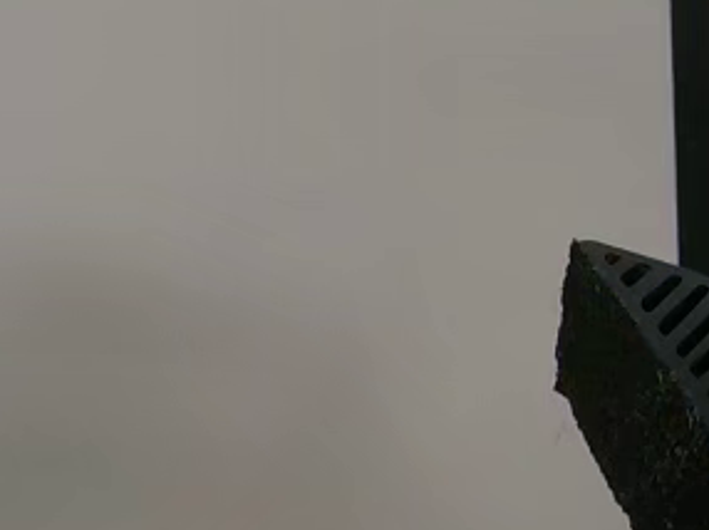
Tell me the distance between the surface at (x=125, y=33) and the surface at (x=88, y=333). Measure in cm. 18.0 centimeters
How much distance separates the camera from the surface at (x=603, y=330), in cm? 11.2 centimeters
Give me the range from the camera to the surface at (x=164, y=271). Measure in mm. 382 millimeters
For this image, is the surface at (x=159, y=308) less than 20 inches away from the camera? yep
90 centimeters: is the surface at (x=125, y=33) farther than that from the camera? nope
